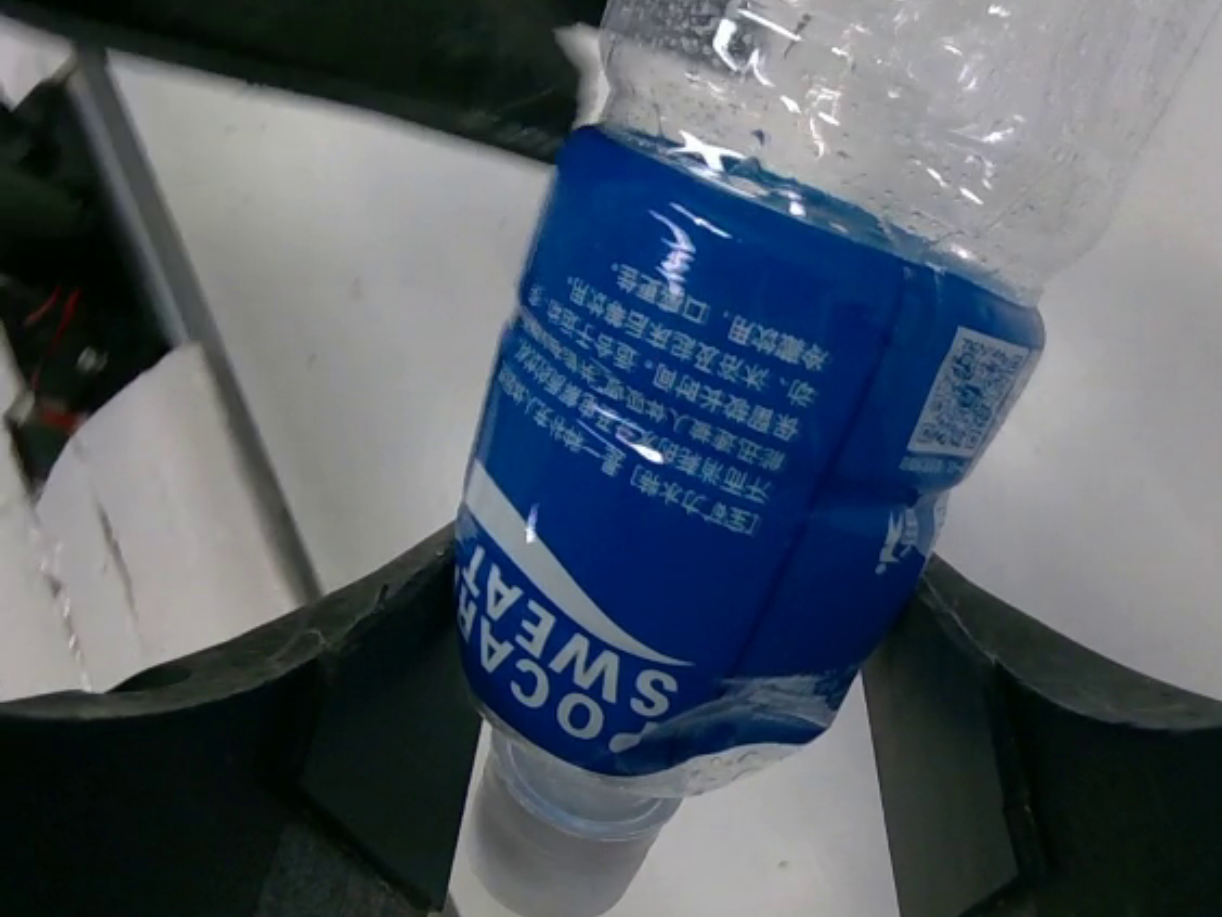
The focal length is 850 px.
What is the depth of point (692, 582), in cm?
9.3
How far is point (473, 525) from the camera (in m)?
0.104
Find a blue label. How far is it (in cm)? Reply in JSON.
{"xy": [744, 402], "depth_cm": 8.7}
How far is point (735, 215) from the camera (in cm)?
8.5
